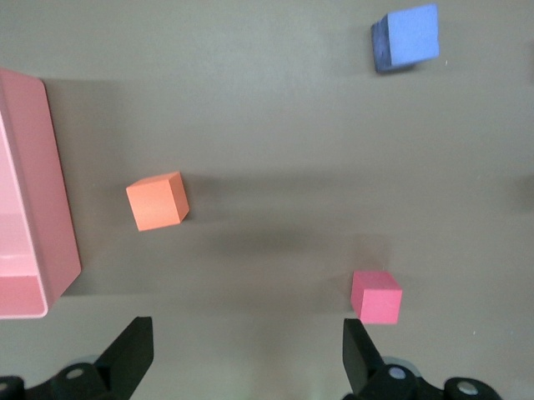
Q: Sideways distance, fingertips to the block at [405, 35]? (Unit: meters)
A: Right by 0.171 meters.
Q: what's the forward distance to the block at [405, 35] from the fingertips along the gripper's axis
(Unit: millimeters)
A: About 240 millimeters.
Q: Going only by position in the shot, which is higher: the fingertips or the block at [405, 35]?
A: The block at [405, 35].
